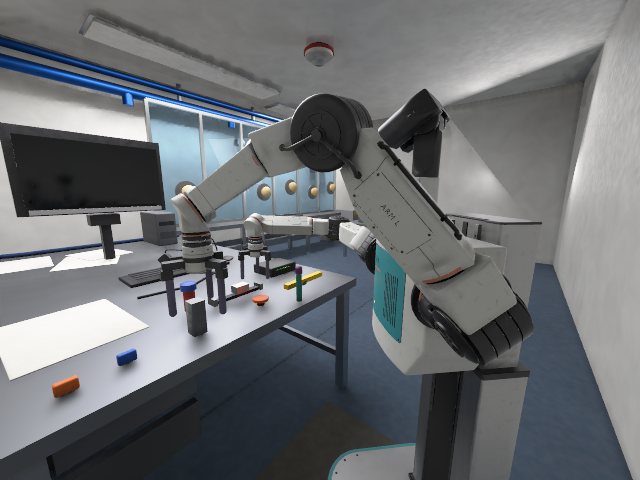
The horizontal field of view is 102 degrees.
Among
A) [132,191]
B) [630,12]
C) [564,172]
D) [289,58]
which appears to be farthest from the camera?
[564,172]

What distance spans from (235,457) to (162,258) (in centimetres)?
121.1

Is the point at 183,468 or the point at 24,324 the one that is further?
the point at 183,468

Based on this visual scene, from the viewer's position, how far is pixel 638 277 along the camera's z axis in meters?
1.393

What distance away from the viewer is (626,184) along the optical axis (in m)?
1.748

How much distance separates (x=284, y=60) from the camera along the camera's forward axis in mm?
3418

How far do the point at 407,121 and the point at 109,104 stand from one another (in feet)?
15.517

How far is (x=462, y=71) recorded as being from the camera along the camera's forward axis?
373.2 centimetres

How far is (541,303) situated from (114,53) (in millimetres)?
6042

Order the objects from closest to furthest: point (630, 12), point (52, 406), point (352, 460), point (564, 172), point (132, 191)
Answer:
point (52, 406)
point (352, 460)
point (132, 191)
point (630, 12)
point (564, 172)

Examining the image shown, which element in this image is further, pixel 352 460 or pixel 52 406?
pixel 352 460

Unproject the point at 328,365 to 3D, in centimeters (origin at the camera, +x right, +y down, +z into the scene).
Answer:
(6.4, 94.6, 194.1)

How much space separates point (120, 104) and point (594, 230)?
19.286ft

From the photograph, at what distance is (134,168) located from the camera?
79.79 inches

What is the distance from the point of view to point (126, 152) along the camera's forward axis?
197.5cm

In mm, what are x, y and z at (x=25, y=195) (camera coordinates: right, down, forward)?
(-1831, -277, 1600)

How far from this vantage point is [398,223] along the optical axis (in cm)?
37.0

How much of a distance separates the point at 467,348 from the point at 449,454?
1.882ft

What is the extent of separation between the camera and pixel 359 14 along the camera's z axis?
99.65 inches

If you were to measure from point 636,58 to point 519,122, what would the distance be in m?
3.069

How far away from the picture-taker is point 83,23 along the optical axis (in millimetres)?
2582

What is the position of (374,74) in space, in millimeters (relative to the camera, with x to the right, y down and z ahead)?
(810, -2460, 3827)

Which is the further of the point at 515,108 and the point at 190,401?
the point at 515,108
